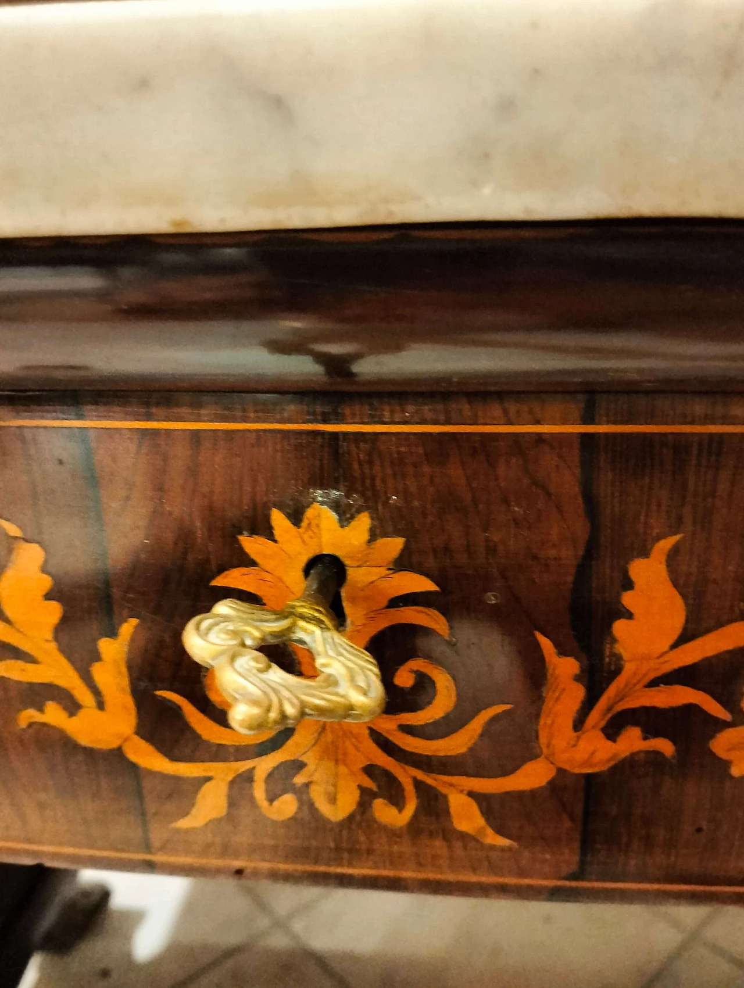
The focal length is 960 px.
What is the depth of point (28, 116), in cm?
15.3
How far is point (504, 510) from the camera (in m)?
0.179
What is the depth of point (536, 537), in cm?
18.1
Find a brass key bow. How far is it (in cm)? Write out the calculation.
Location: (268, 679)
Endpoints: (183, 635), (381, 683)
Size in the image = sqrt((381 - 183)**2 + (683 - 635)**2) = 204 px
Physical size ~ 3.5 cm
Distance from the camera = focal length * physical size / size in the image = 960 * 3.5 / 204 = 16.5 cm
